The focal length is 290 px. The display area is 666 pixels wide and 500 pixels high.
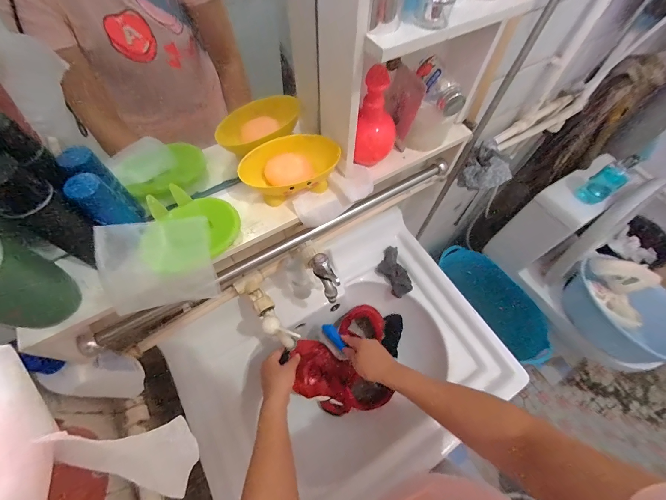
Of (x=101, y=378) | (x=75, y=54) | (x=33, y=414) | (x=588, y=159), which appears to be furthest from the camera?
(x=588, y=159)

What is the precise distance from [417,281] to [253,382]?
16.81 inches

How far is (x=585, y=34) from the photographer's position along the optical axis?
573mm

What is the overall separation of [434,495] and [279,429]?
8.19 inches

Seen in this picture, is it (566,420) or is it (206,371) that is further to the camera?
(566,420)

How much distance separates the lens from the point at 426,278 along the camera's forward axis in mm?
686

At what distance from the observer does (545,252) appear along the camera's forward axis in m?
1.070

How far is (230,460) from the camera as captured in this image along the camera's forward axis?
51.5cm

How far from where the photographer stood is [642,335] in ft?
3.457

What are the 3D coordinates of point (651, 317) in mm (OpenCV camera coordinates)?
(1136, 242, 1035)

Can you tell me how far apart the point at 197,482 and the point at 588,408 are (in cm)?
166.2

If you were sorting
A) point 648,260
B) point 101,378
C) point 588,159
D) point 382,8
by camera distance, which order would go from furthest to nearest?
1. point 648,260
2. point 588,159
3. point 101,378
4. point 382,8

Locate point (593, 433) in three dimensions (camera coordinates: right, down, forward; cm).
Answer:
(116.6, 81.8, 129.8)

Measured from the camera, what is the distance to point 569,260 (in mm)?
1020

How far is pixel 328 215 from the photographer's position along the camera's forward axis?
0.382 m

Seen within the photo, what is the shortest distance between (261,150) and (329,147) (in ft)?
0.283

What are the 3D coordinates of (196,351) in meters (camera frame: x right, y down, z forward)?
(-0.275, 0.204, 0.584)

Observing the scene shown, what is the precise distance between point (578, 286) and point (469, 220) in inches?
16.97

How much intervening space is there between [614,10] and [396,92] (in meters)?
0.610

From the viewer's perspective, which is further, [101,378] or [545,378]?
[545,378]

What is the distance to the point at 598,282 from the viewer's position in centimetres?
107.2

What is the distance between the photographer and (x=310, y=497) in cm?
62.6

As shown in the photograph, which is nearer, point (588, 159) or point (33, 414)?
point (33, 414)
